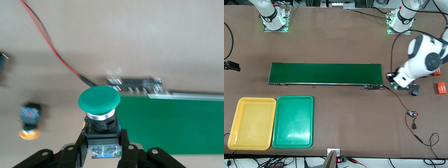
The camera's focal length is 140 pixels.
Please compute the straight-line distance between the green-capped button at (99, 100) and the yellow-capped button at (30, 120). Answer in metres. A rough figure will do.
0.26

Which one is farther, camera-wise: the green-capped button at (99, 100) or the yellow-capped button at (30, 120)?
yellow-capped button

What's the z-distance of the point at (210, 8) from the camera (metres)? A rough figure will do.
0.29

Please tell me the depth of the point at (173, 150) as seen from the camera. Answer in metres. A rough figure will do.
0.31

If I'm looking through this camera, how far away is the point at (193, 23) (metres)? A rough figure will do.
0.30

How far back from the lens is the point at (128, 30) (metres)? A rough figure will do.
0.29

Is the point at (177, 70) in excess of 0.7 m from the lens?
no

